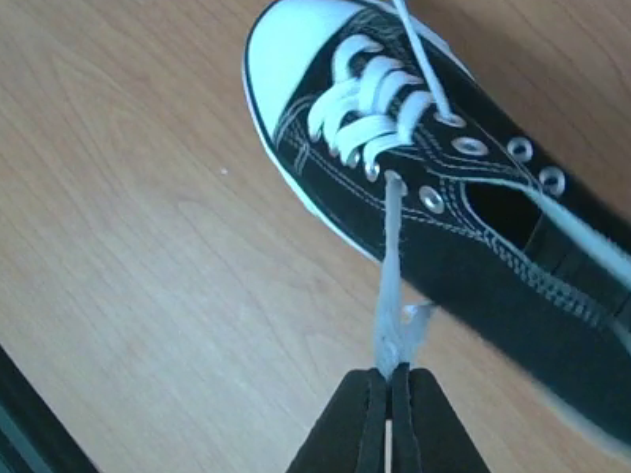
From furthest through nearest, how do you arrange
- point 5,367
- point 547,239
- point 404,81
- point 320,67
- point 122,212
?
point 5,367 → point 122,212 → point 320,67 → point 404,81 → point 547,239

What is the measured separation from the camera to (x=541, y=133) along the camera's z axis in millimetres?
278

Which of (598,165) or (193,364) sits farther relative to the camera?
(193,364)

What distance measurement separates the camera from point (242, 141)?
1.038ft

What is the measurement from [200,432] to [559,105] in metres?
0.238

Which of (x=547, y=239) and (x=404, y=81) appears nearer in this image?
(x=547, y=239)

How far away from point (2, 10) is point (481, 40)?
26.2cm

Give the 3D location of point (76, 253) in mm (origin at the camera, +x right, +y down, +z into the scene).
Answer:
(-125, 8, 342)

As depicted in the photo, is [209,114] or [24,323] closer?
[209,114]

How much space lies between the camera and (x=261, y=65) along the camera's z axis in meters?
0.260

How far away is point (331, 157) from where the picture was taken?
0.744ft

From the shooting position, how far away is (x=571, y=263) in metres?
0.162

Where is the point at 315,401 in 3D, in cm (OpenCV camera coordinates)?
(0.1, 7.9, 31.1)

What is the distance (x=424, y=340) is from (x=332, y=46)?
14.4 centimetres

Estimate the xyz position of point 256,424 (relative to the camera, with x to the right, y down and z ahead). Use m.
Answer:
(-0.028, 0.092, 0.319)

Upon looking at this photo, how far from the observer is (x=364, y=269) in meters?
0.303

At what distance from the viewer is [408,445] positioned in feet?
0.219

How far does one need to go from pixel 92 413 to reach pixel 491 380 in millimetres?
204

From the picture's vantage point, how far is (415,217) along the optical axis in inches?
7.24

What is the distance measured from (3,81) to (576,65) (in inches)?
11.89

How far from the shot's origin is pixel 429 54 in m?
0.219

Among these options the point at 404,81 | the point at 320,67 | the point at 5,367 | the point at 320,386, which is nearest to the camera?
the point at 404,81

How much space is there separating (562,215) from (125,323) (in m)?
0.243
